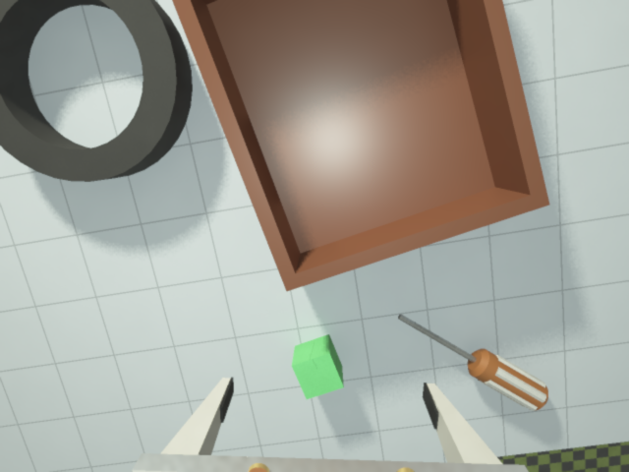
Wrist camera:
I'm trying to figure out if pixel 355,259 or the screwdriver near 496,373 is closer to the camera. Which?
pixel 355,259
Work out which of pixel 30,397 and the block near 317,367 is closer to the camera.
block near 317,367
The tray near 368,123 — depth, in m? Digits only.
0.215
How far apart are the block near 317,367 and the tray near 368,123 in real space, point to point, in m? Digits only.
0.142
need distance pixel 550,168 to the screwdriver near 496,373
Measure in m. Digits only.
0.122
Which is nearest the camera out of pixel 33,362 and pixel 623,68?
pixel 623,68
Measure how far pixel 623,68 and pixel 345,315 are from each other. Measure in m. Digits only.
0.205
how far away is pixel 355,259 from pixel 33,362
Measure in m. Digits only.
0.229
